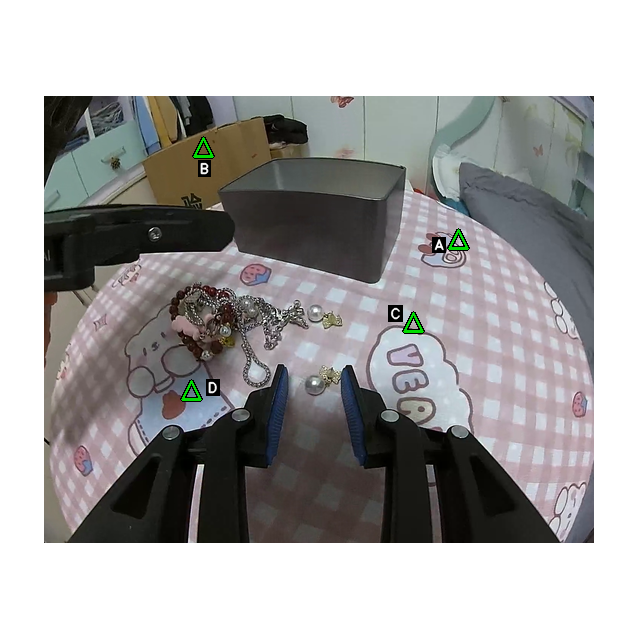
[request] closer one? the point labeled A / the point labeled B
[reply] the point labeled A
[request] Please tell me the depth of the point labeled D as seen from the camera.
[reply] around 12.9 centimetres
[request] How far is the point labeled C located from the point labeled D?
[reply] around 15.1 centimetres
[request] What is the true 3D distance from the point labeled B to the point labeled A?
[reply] around 78.3 centimetres
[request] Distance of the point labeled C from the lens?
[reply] around 14.7 centimetres
